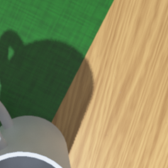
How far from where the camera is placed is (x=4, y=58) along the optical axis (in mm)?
283

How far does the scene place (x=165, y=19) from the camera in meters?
0.296

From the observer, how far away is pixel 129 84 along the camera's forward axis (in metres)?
0.303

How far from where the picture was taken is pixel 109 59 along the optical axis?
0.296m

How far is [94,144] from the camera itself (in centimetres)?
31.0

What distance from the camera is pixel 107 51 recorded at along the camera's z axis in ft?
0.967
